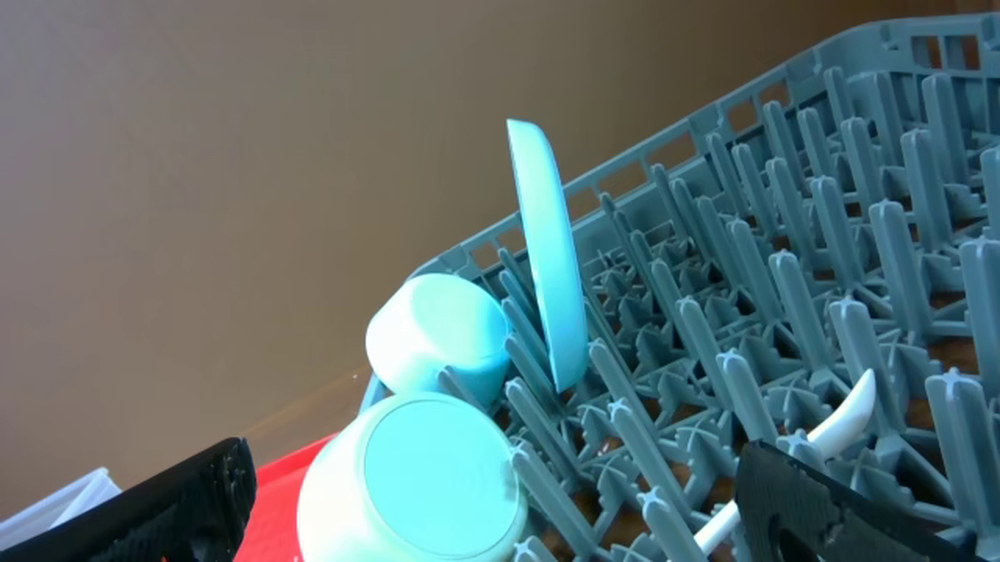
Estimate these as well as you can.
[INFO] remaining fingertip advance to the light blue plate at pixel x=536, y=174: 8in
